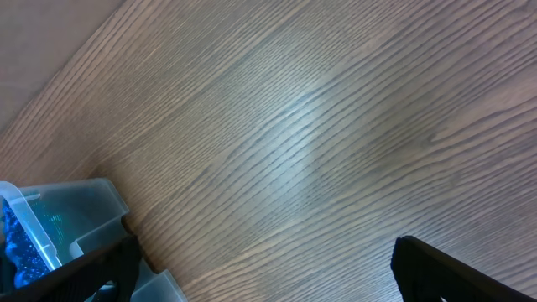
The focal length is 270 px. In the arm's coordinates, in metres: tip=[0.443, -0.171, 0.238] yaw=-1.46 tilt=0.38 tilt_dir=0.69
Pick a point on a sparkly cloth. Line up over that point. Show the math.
Sparkly cloth: at (21, 252)
Going straight down, the gripper lands at: (310, 156)
Gap right in the picture ≈ -0.311 m
Gap up in the picture ≈ -0.104 m
Picture right, in the arm's axes = (cos(yaw), sin(yaw)) = (cos(-1.46), sin(-1.46)) = (0.111, -0.994)
Picture up, in the arm's axes = (-sin(yaw), cos(yaw)) = (0.994, 0.111)
Move = gap right × picture right + gap up × picture up = -0.311 × (0.111, -0.994) + (-0.104) × (0.994, 0.111) = (-0.138, 0.298) m
Target = tip + move = (0.443, -0.171) + (-0.138, 0.298) = (0.305, 0.127) m
Length of the move = √((-0.138)² + 0.298²) = 0.328 m
Lined up before the move (within 0.02 m)? 0.328 ≥ 0.02, so no
